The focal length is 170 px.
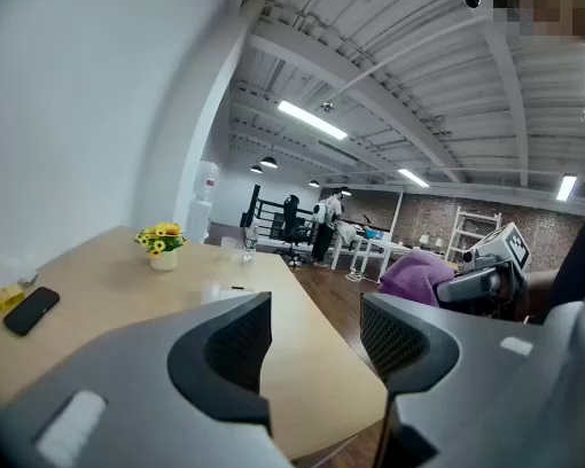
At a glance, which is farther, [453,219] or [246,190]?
[246,190]

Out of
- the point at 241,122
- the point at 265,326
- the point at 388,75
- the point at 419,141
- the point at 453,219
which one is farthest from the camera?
the point at 241,122

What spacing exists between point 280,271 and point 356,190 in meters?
4.975

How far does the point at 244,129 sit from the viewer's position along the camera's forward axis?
4322mm

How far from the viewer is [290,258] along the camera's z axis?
3.416 m

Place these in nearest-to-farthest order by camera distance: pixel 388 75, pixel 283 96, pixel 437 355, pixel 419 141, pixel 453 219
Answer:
pixel 437 355, pixel 388 75, pixel 419 141, pixel 283 96, pixel 453 219

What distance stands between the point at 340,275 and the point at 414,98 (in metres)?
3.184

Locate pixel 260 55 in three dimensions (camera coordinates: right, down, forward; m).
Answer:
(-0.517, -2.421, 1.665)

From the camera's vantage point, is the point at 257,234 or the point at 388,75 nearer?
the point at 257,234

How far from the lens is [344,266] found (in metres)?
3.734

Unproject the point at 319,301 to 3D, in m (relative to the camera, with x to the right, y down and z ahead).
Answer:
(0.337, 0.882, 2.195)

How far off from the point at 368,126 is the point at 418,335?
12.286 feet

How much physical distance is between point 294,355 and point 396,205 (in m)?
5.127

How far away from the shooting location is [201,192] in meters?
1.864

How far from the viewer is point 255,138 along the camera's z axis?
14.614ft

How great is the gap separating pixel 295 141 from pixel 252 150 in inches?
50.67

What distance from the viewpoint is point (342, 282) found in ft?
9.499

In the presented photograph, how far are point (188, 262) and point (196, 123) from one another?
995 millimetres

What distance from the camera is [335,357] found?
0.427 metres

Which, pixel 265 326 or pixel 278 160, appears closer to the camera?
pixel 265 326

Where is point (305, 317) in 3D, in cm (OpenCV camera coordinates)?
(4.2, 29.6, 59.1)

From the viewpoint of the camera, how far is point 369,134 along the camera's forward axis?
3.087 m

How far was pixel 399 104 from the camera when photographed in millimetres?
1778
